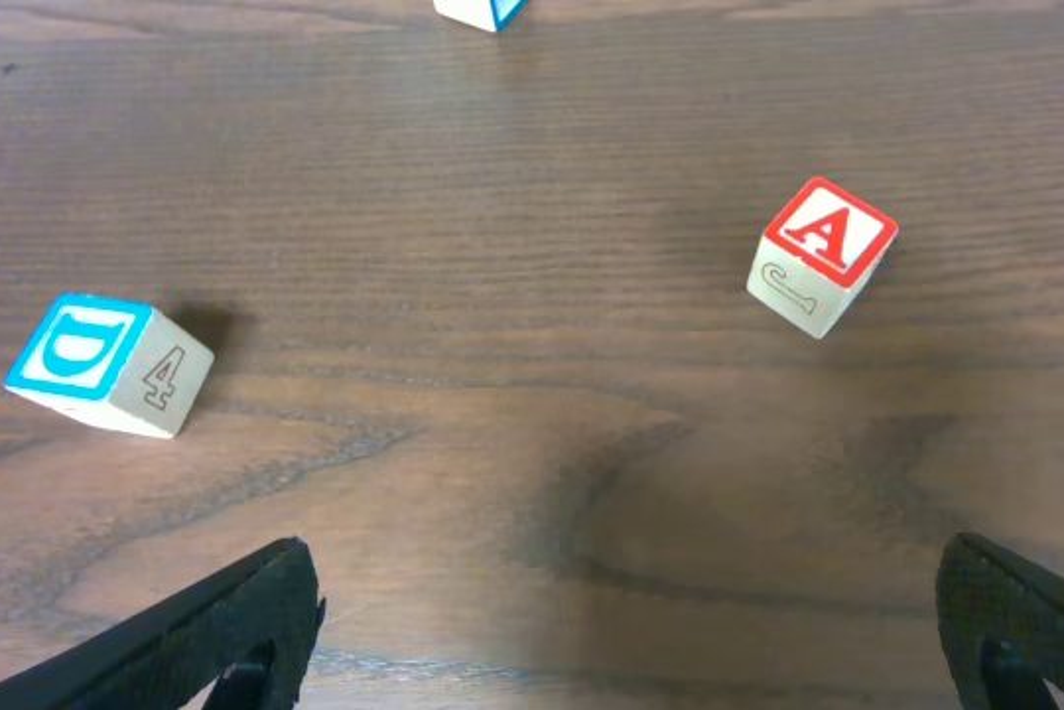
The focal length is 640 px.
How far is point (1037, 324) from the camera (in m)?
0.202
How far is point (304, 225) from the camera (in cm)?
22.4
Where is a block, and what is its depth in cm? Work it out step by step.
Position in the image: (113, 365)
Opposite edges: (86, 422), (138, 305)
Span in the image = √((138 - 86)² + (422 - 305)²) = 128 px
True span ≈ 3.6 cm
Distance = focal length × true span / span in the image = 640 × 3.6 / 128 = 18.0 cm
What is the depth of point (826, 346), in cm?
20.0
